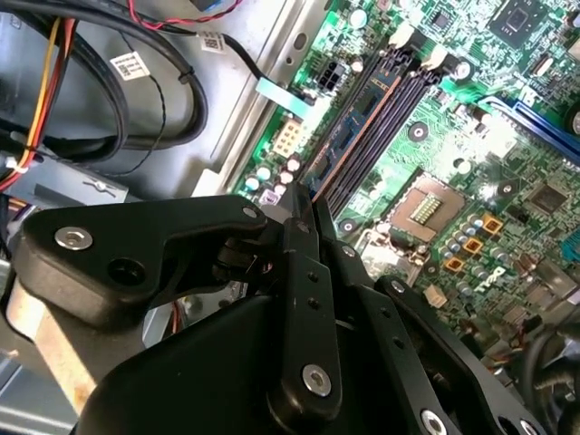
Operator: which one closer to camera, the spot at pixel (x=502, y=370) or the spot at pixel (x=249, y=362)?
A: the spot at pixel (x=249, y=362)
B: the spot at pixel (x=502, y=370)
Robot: A
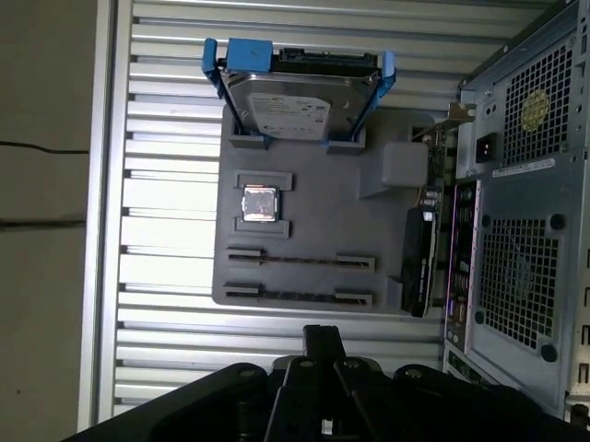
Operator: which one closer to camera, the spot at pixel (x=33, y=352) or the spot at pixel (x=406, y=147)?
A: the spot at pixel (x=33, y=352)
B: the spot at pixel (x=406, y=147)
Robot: B
